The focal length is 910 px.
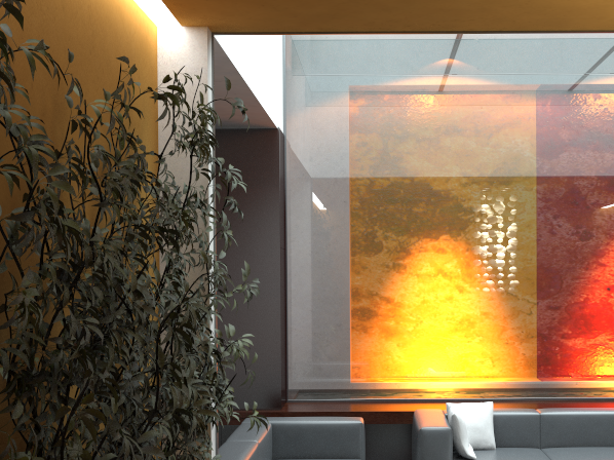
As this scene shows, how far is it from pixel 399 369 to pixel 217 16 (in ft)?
14.7

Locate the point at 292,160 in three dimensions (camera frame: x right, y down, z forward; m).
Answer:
(-0.13, -0.62, 8.32)

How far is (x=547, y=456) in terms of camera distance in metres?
6.67

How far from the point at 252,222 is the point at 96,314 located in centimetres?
532

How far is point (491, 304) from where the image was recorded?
812cm

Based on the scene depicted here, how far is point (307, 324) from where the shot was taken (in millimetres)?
8236

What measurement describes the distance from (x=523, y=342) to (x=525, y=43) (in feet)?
8.84

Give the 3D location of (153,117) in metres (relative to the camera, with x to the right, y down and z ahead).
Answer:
(-0.75, -0.55, 4.58)

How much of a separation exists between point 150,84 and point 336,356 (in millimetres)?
4225

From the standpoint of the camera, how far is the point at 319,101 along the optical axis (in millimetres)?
8325

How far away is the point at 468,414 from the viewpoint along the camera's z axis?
22.6ft

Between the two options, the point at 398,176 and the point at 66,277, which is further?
the point at 398,176

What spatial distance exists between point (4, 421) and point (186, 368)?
665 millimetres

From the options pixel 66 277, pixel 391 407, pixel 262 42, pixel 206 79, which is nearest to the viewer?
pixel 66 277

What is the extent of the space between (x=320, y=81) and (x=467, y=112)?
1.35 m

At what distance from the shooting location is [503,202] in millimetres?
8149

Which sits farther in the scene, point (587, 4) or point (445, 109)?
point (445, 109)

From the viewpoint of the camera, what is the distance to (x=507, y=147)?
26.8ft

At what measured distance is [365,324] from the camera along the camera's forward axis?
8196mm

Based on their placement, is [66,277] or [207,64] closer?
[66,277]

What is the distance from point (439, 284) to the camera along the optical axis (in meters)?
8.16

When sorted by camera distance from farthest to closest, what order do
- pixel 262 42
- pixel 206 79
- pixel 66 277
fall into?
pixel 262 42
pixel 206 79
pixel 66 277

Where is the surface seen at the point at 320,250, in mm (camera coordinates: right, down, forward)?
(128, 183, 8255)
